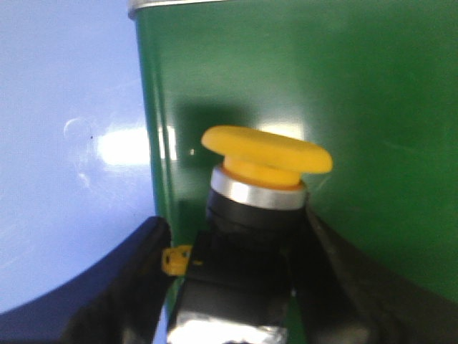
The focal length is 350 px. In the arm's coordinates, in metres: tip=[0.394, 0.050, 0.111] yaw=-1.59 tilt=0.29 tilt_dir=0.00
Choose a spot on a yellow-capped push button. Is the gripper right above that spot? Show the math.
Yellow-capped push button: at (262, 159)
Where the gripper would land: (228, 258)
Offset right in the image: about 0.008 m
Offset up in the image: about 0.034 m
Image right, in the arm's axes = (cos(yaw), sin(yaw)) = (cos(-1.59), sin(-1.59)) = (-0.019, -1.000)
Image up, in the arm's axes = (-sin(yaw), cos(yaw)) = (1.000, -0.019)
Move = offset right * image right + offset up * image up = 0.008 * (-0.019, -1.000) + 0.034 * (1.000, -0.019) = (0.034, -0.009) m
Goal = tip + move = (0.394, 0.050) + (0.034, -0.009) = (0.428, 0.041) m
Length of the move = sqrt(0.034^2 + (-0.009)^2) = 0.035 m
Lined up (within 0.02 m)? 0.035 >= 0.02, so no
